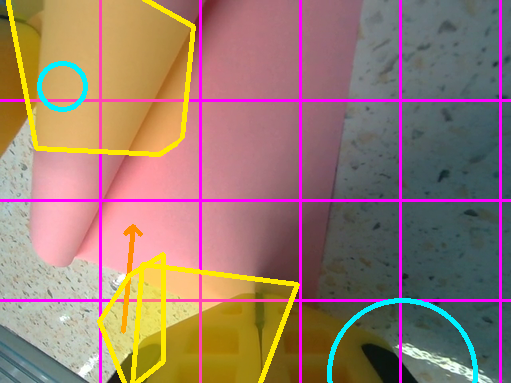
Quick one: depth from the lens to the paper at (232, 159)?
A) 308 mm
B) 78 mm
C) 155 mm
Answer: B)
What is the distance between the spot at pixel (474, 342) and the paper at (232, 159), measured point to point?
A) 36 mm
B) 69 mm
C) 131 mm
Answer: B)
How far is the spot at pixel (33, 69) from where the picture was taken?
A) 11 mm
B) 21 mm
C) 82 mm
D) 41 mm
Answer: C)
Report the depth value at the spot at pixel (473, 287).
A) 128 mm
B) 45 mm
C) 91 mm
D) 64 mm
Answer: D)
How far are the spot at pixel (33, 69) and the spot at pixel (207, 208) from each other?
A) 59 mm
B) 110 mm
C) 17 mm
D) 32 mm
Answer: A)
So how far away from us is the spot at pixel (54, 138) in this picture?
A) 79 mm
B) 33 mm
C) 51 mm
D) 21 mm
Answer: A)
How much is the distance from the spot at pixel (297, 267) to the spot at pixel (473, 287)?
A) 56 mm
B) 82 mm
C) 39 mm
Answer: C)
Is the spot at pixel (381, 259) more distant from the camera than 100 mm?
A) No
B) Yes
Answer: A)
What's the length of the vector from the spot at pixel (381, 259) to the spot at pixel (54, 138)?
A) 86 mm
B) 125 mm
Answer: A)
